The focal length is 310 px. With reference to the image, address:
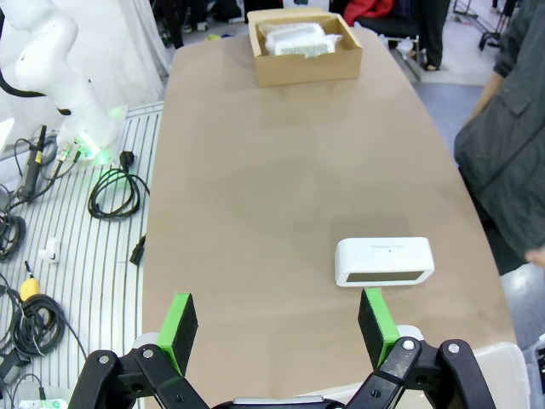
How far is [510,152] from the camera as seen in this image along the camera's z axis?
461mm

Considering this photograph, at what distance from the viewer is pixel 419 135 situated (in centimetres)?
58.4

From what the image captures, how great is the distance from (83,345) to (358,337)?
0.557 meters

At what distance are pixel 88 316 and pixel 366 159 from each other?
26.15 inches

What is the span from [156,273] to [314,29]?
66.0 cm

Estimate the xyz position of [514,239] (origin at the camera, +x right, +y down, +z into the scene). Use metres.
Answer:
(0.490, 0.059, 0.492)

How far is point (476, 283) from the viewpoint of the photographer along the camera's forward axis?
425 millimetres

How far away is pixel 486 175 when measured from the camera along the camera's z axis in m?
0.541

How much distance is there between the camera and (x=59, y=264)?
2.086 feet

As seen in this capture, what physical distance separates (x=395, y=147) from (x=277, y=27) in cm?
43.8

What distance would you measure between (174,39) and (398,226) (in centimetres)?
210.1

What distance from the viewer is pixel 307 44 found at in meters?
0.626

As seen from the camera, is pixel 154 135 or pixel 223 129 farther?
pixel 154 135

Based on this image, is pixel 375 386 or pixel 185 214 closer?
pixel 375 386

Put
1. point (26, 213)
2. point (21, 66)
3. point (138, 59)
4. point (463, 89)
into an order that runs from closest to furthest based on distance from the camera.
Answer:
1. point (21, 66)
2. point (26, 213)
3. point (138, 59)
4. point (463, 89)

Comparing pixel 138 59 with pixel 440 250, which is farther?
pixel 138 59

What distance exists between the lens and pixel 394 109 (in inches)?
24.49

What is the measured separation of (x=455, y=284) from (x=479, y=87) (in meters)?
2.494

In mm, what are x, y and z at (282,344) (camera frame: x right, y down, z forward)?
(13, 188, 409)

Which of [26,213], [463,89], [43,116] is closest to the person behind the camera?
[26,213]

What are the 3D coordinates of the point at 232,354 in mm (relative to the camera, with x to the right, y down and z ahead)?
(-57, 202, 406)

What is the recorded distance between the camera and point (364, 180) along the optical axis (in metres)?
0.535

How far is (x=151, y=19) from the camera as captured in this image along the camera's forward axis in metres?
1.758
